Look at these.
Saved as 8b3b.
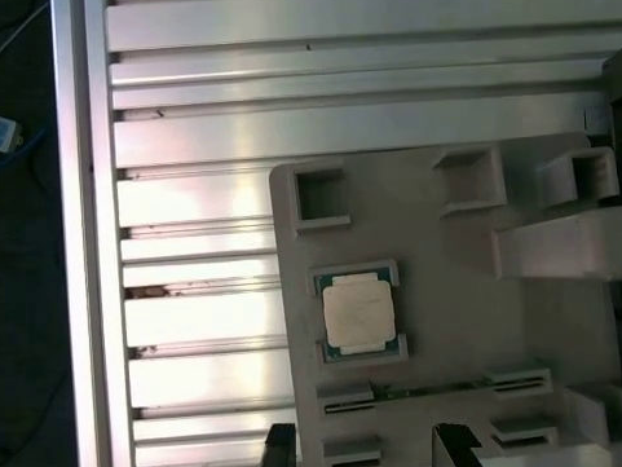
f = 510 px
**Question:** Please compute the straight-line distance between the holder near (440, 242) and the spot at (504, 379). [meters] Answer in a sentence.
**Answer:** The Euclidean distance from the holder near (440, 242) to the spot at (504, 379) measures 0.094 m.

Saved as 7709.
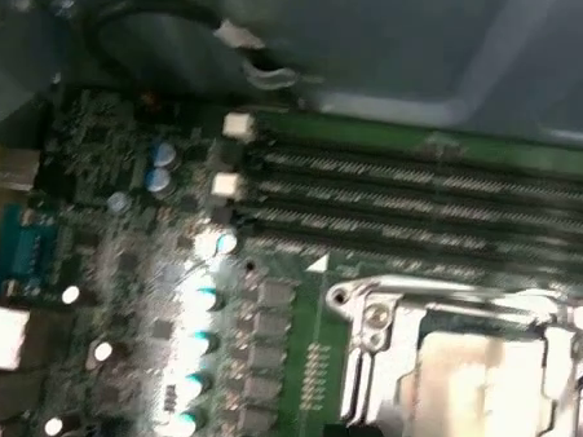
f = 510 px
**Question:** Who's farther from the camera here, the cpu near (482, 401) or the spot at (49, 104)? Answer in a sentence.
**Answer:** For the cpu near (482, 401) versus the spot at (49, 104), the deeper object is the spot at (49, 104).

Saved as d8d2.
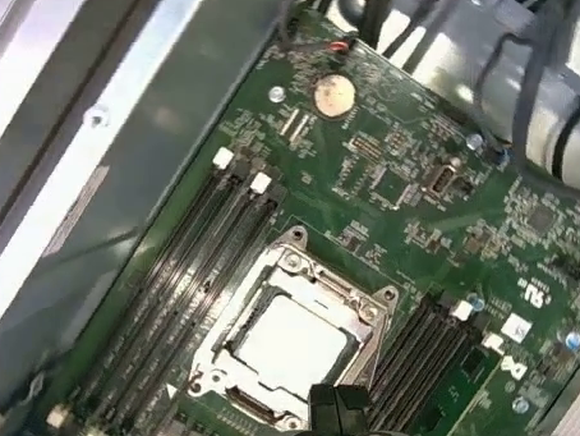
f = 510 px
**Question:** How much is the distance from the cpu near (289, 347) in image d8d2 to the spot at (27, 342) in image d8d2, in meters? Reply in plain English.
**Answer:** Straight-line distance, the cpu near (289, 347) in image d8d2 to the spot at (27, 342) in image d8d2: 0.118 m.

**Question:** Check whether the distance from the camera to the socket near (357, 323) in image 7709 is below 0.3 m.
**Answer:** Yes

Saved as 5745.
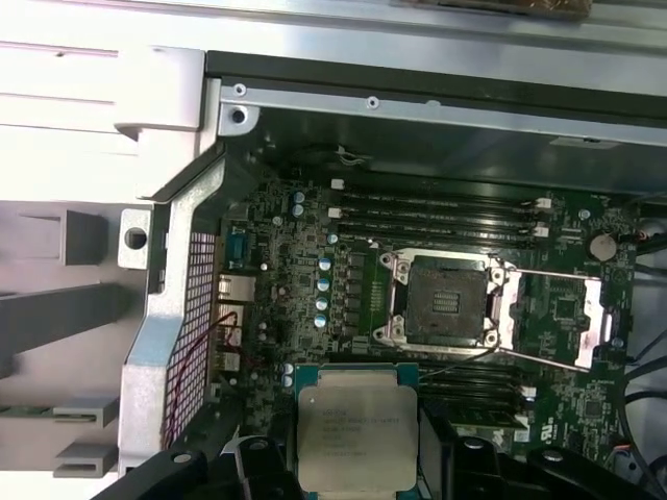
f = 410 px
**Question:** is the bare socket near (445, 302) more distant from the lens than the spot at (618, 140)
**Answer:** Yes

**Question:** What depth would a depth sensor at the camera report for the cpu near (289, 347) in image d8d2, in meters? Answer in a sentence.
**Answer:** The distance from the camera to the cpu near (289, 347) in image d8d2 is 0.254 m.

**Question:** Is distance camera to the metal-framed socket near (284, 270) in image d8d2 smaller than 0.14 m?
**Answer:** No

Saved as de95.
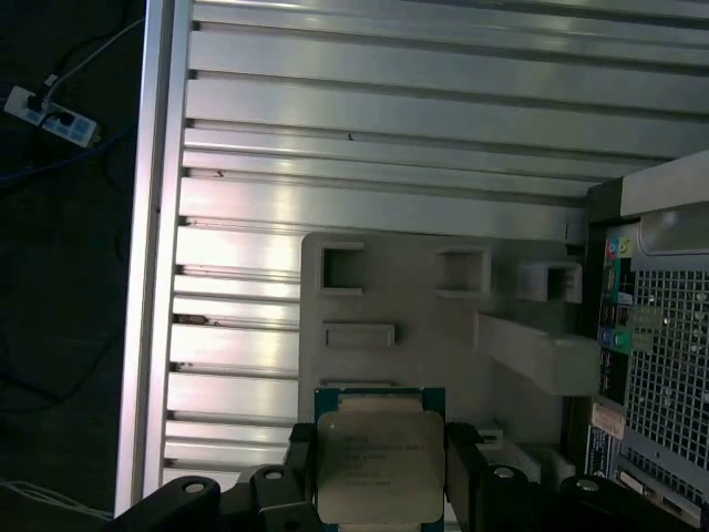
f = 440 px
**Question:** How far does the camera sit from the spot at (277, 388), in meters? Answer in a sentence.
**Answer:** The distance between the lens and the spot at (277, 388) is 0.358 m.

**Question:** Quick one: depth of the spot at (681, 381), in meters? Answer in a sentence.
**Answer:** The z-distance from the camera to the spot at (681, 381) is 0.261 m.

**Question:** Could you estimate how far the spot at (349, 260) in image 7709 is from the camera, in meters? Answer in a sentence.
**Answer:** The depth of the spot at (349, 260) in image 7709 is 0.177 m.

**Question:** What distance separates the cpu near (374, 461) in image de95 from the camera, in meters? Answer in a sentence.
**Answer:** The distance from the camera to the cpu near (374, 461) in image de95 is 0.147 m.

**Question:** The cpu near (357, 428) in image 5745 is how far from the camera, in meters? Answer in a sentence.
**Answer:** The camera depth at the cpu near (357, 428) in image 5745 is 0.147 m.

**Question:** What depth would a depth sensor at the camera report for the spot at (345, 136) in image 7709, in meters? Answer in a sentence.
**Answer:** The depth of the spot at (345, 136) in image 7709 is 0.186 m.

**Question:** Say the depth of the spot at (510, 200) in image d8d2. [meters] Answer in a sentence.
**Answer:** The spot at (510, 200) in image d8d2 is at a depth of 0.257 m.

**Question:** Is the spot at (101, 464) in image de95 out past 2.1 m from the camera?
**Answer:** No

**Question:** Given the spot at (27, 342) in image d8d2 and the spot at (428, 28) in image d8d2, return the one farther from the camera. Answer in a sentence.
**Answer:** Between the spot at (27, 342) in image d8d2 and the spot at (428, 28) in image d8d2, the more distant from the lens is the spot at (428, 28) in image d8d2.

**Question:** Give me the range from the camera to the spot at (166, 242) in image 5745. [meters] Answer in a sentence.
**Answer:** The spot at (166, 242) in image 5745 lies at roughly 0.170 m from the camera.

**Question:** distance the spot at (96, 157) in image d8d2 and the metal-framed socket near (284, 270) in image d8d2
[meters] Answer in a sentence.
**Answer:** Between the spot at (96, 157) in image d8d2 and the metal-framed socket near (284, 270) in image d8d2, the distance is 0.158 m.

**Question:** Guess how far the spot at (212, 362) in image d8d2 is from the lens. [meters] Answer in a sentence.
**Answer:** The range from the camera to the spot at (212, 362) in image d8d2 is 0.256 m.

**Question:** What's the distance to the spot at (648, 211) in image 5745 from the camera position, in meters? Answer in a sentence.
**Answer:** Looking through the camera, the spot at (648, 211) in image 5745 is about 0.326 m away.

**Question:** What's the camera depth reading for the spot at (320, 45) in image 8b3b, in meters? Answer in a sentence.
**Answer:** The camera sees the spot at (320, 45) in image 8b3b at a depth of 0.351 m.

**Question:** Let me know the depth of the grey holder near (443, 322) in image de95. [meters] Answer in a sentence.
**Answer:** The depth of the grey holder near (443, 322) in image de95 is 0.355 m.

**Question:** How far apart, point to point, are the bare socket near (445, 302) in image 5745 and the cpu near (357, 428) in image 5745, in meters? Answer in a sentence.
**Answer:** The bare socket near (445, 302) in image 5745 and the cpu near (357, 428) in image 5745 are 0.178 m apart.

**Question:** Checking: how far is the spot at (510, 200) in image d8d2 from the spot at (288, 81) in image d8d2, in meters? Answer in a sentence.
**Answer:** In the real scene, the spot at (510, 200) in image d8d2 and the spot at (288, 81) in image d8d2 are separated by 0.129 m, point to point.

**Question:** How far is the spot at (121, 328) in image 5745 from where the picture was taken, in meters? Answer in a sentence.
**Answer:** Along the camera's viewing axis, the spot at (121, 328) in image 5745 is 0.314 m out.

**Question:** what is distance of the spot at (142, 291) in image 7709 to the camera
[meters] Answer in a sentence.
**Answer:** The estimated depth of the spot at (142, 291) in image 7709 from the camera is 0.181 m.

